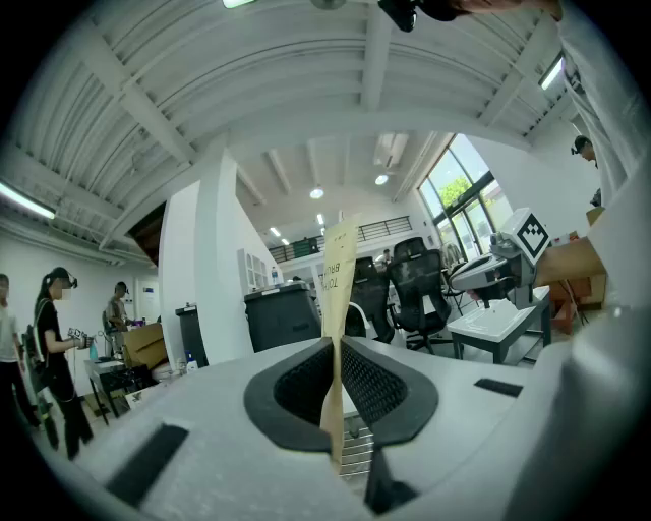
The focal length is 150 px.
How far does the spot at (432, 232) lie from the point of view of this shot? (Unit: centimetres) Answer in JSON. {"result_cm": 542}
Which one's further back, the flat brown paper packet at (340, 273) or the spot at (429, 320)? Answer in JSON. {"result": "spot at (429, 320)"}
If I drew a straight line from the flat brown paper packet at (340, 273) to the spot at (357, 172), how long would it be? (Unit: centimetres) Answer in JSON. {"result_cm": 650}
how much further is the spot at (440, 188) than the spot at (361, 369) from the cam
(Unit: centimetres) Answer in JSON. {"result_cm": 451}
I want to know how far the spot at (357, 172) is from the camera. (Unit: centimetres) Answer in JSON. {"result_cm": 547}
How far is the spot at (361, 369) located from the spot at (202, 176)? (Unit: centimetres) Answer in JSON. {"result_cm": 164}
